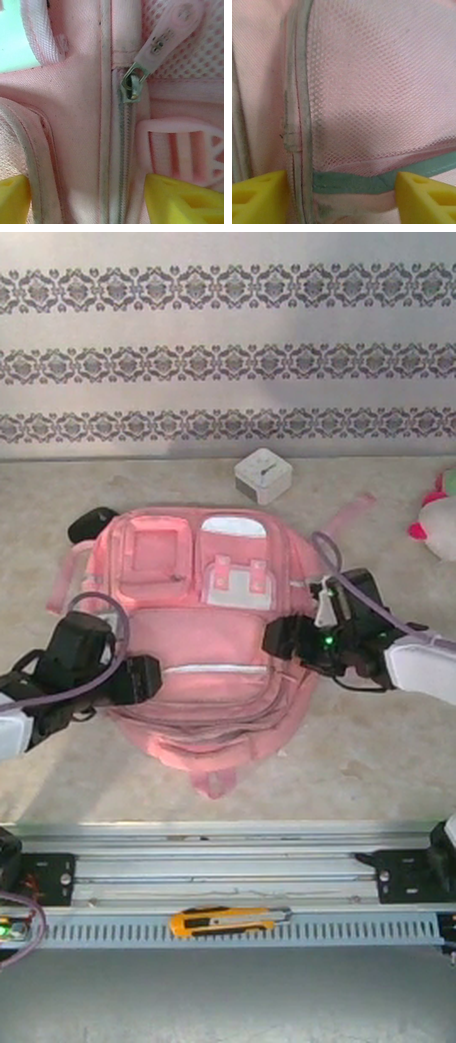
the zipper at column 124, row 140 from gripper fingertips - 30 millimeters
